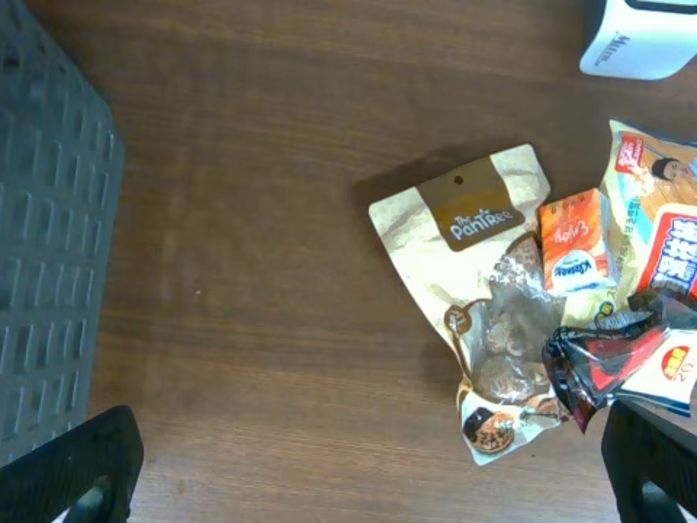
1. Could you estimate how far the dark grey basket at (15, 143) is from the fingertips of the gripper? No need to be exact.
11 inches
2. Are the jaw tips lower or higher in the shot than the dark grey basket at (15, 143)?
lower
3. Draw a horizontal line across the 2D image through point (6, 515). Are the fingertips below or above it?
above
